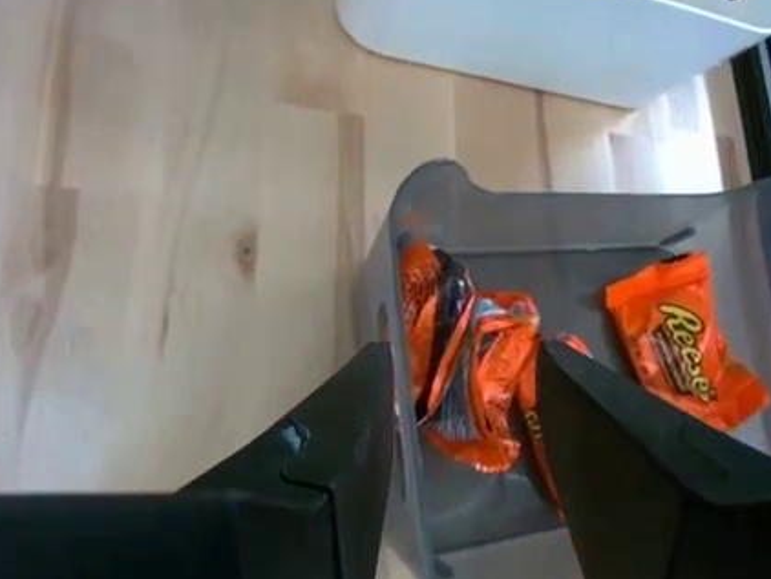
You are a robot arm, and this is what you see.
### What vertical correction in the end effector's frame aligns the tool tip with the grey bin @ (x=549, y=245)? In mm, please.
Down: 27 mm.

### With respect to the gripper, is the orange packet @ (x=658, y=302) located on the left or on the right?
Right.

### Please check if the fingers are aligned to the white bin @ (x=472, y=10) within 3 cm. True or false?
False.

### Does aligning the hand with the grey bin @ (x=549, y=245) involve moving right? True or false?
True.

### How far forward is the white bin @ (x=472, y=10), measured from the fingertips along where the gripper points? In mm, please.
165 mm.

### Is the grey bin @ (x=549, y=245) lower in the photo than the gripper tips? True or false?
False.

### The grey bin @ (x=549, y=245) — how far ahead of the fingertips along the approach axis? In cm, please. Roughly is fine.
16 cm.

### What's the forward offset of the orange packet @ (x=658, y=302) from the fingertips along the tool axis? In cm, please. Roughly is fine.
15 cm.

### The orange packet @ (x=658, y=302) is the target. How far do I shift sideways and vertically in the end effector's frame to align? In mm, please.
Right: 96 mm, down: 52 mm.

